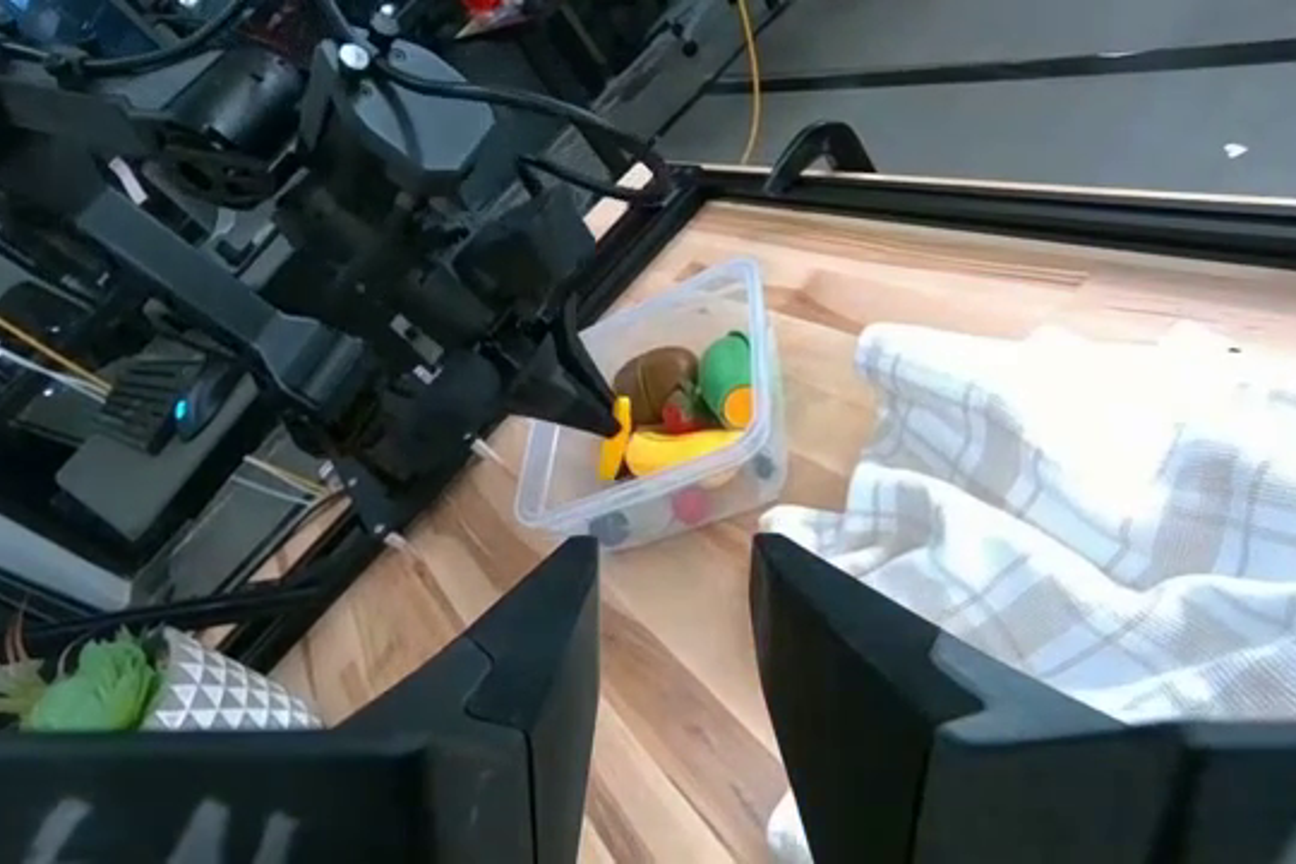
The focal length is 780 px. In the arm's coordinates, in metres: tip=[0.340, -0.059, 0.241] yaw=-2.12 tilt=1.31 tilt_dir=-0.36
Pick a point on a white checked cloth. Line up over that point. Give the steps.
White checked cloth: pixel (1105, 514)
Going straight down, the gripper lands: below the image
Error right in the image ≈ 0.071 m
Error up in the image ≈ 0.134 m
Image right, in the arm's axes = (cos(yaw), sin(yaw)) = (cos(-2.12), sin(-2.12)) = (-0.522, -0.853)
Image up, in the arm's axes = (-sin(yaw), cos(yaw)) = (0.853, -0.522)
Move = error right · image right + error up · image up = 0.071 · (-0.522, -0.853) + 0.134 · (0.853, -0.522) = (0.077, -0.131) m
Goal = tip + move = (0.340, -0.059) + (0.077, -0.131) = (0.417, -0.190) m
Length of the move = √(0.077² + (-0.131)²) = 0.152 m
Lined up to begin with (within 0.02 m)? 0.152 ≥ 0.02, so no
